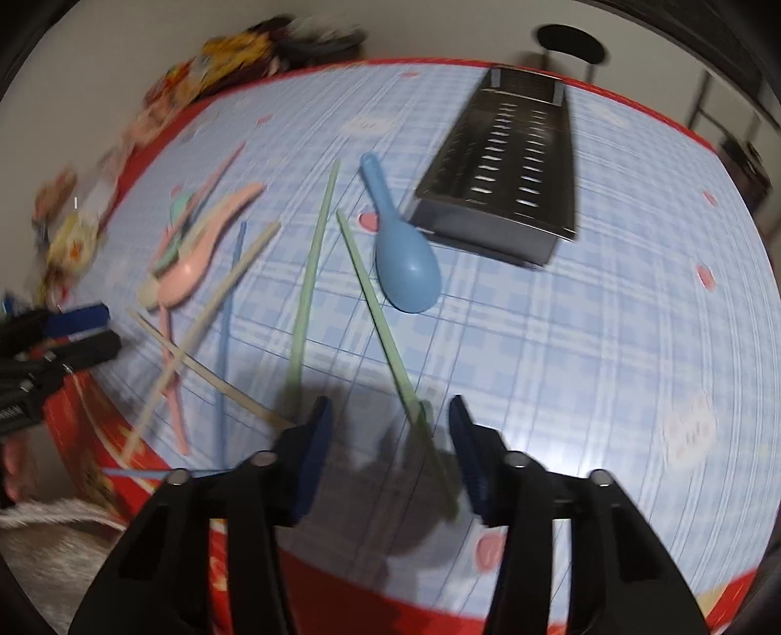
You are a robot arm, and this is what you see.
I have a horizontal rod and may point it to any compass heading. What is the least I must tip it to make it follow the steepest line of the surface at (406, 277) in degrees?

About 27 degrees

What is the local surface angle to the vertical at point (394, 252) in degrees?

About 69 degrees

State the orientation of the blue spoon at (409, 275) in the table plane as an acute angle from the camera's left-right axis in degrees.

About 71 degrees

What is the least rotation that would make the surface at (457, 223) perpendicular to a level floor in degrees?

About 4 degrees

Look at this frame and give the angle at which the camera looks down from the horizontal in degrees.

About 64 degrees

